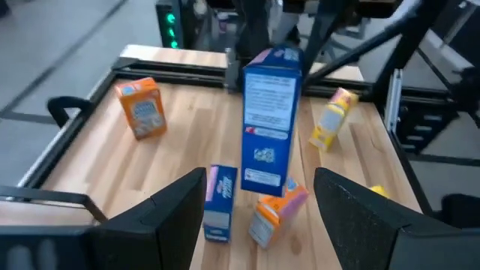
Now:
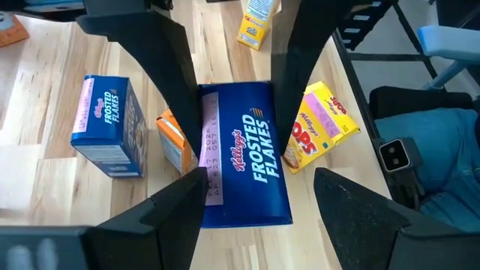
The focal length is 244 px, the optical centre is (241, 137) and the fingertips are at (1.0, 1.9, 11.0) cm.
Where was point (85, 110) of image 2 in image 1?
[211, 186]
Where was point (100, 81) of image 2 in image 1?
[221, 169]
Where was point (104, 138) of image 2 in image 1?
[221, 207]
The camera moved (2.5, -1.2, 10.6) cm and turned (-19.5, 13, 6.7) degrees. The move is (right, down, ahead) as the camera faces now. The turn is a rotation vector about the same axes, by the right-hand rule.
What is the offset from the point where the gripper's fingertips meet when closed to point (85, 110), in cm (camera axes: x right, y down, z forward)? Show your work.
Match in image 1: (211, 186)
Lens distortion: small
With the camera's turn undone = (211, 186) rotated by (19.5, -13, -6.7) degrees = (154, 109)
Parallax in x = 154 - 85 = 69 px
Pixels from centre = 154 - 241 = -87 px
Depth = (focal length × move right - pixels from centre × move ahead) / parallax = (244 × 2.5 - (-87) × 10.6) / 69 = (610 - (-922.2)) / 69 = 1532.2 / 69 = 22.2 cm
Right of the camera ≈ -14.4 cm
Down from the camera ≈ -2.4 cm
From the fingertips = (right, down, depth) - fingertips = (-14.4, -2.4, 22.2) - (1.0, 1.9, 11.0) = (-15.4, -4.3, 11.2) cm
Between the fingers? no
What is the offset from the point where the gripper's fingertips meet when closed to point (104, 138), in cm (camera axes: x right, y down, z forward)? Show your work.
Match in image 1: (221, 207)
Lens distortion: small
With the camera's turn undone = (221, 207) rotated by (19.5, -13, -6.7) degrees = (168, 128)
Parallax in x = 168 - 104 = 64 px
Pixels from centre = 168 - 241 = -73 px
Depth = (focal length × move right - pixels from centre × move ahead) / parallax = (244 × 2.5 - (-73) × 10.6) / 64 = (610 - (-773.8)) / 64 = 1383.8 / 64 = 21.6 cm
Right of the camera ≈ -12.3 cm
Down from the camera ≈ 0.1 cm
From the fingertips = (right, down, depth) - fingertips = (-12.3, 0.1, 21.6) - (1.0, 1.9, 11.0) = (-13.3, -1.8, 10.6) cm
Between the fingers? no
